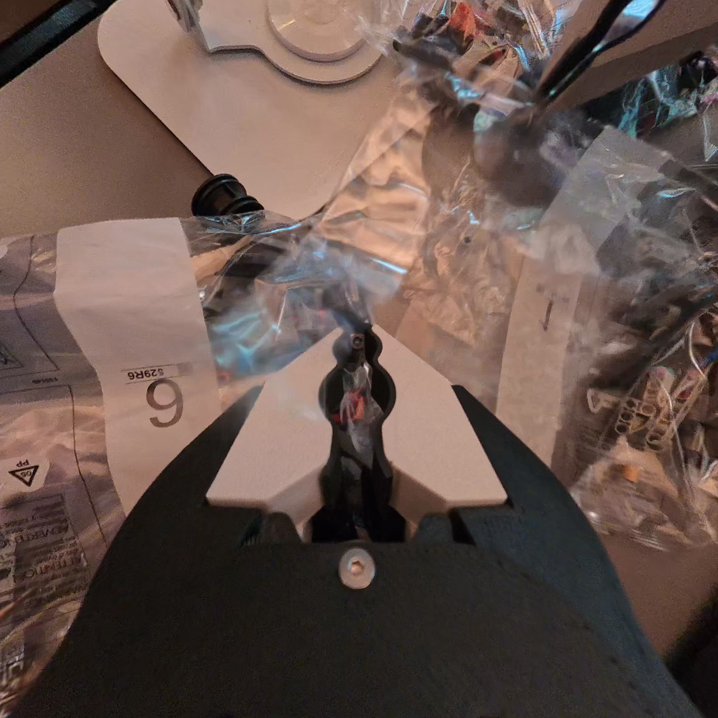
what depth is the spot at 533,510 at
(in centimetres) -> 6.1 cm.
What's the distance from my viewpoint to the spot at 60,2, in centimetres? -> 17.7 cm.
Can you tell me whether the spot at 376,382 or the spot at 498,480 is closer to the camera? -> The spot at 498,480.
depth of the spot at 386,547
(in centimetres) -> 5.2 cm.
I need to know if the spot at 696,584 is closer than 33 cm to the camera. Return a boolean. -> True
How much distance separates the camera from the spot at 287,487, in centimetres? -> 6.5 cm.
How long would a straight line from the spot at 533,510 to the spot at 696,584 be, in centimetres? -> 23.1 cm.
Could you tell me how far apart the spot at 386,547 and the spot at 60,2 really are, in centimetres? -> 32.6 cm.
